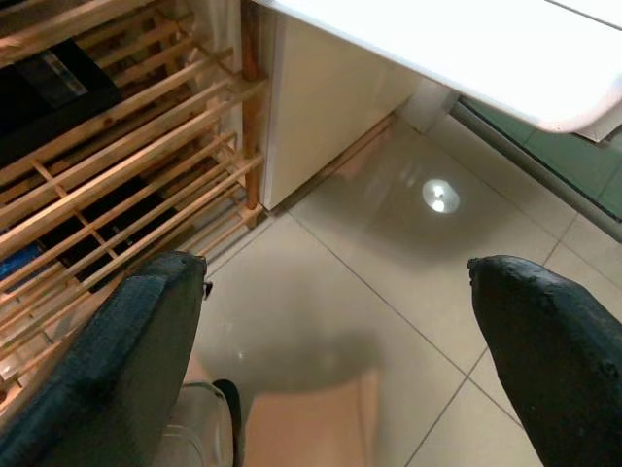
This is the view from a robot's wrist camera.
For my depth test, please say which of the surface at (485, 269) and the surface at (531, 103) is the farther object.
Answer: The surface at (531, 103).
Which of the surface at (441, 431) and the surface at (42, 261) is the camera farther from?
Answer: The surface at (441, 431).
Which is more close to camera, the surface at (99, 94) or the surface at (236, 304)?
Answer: The surface at (99, 94).
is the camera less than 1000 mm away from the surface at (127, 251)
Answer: Yes.
